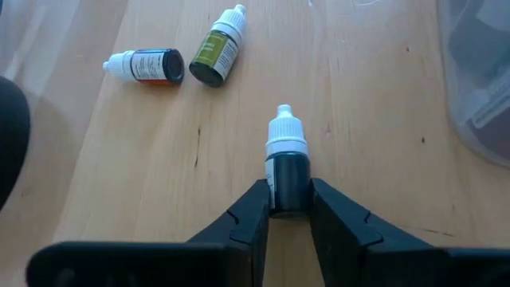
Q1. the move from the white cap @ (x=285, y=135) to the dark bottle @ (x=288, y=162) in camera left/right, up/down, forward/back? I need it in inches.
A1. Right by 0.0 in, down by 0.4 in and back by 0.3 in

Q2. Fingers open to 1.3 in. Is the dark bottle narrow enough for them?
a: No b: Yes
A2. b

